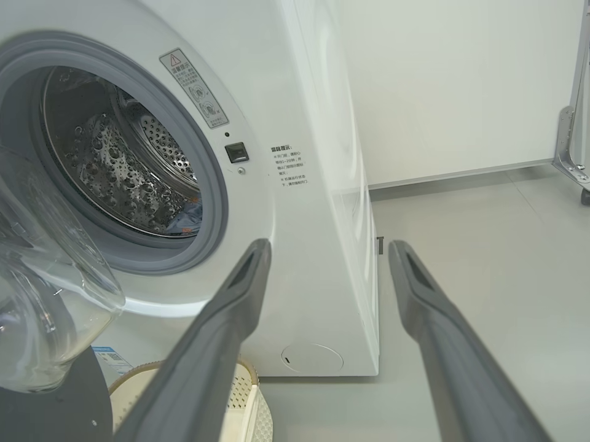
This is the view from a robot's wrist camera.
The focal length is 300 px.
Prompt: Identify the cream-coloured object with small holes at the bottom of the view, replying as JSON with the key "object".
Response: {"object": "basket"}

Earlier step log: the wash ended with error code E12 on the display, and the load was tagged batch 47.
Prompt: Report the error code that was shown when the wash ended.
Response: Error code E12

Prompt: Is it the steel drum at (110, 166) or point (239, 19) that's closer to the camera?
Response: I'd say point (239, 19).

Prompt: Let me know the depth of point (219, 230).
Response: Depth: 38.5 centimeters.

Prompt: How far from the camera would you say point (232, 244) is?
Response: 39.9 centimeters.

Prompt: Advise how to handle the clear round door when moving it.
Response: Swing it gently on its hinge, without forcing it.

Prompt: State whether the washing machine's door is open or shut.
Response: The washing machine's door is open.

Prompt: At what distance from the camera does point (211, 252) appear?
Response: Somewhere near 41.1 centimeters.

